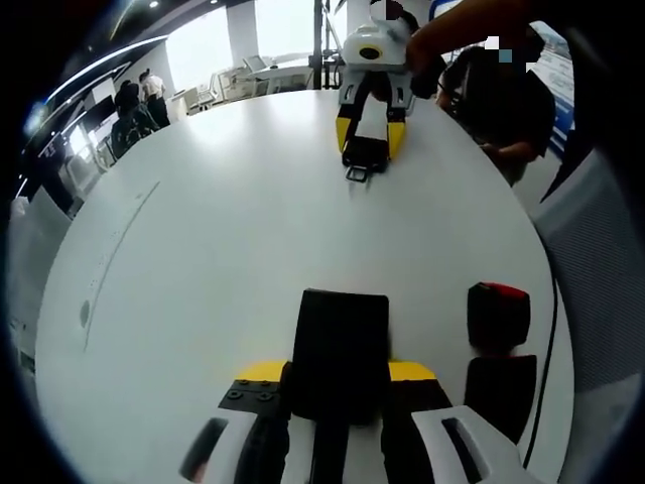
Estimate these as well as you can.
Report the point-to-point distance between the surface at (x=258, y=231) and the surface at (x=329, y=292). Use m. -> 0.103
Would you say the surface at (x=205, y=310) lies more than 0.09m from where the camera is? (Y/N) -> Y.
Distance from camera to the surface at (x=257, y=307) minus distance to the surface at (x=329, y=292): what is it (m)? -> 0.031
From the camera, how far is the surface at (x=205, y=135) (m)? -> 0.331
I want to know how far the surface at (x=200, y=175) is from the camera. Use m. -> 0.242
How far off is the surface at (x=258, y=231) from whoever took this picture (m)? -> 0.182
please estimate depth for the surface at (x=199, y=333)
Use m. -> 0.132
